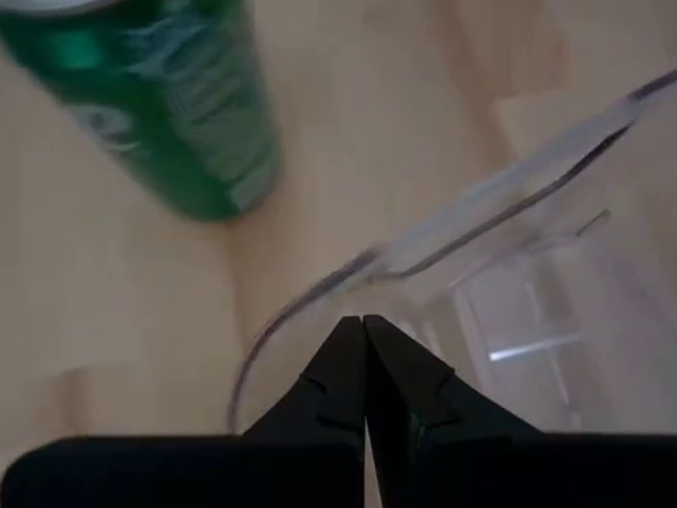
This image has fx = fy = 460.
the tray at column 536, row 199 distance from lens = 20.9 cm
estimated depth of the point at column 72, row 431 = 18.2 cm
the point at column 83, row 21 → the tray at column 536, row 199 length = 18.4 cm
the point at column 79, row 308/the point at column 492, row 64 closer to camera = The point at column 79, row 308
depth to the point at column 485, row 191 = 21.0 cm
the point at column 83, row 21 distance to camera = 10.0 cm
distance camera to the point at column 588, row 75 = 22.5 cm
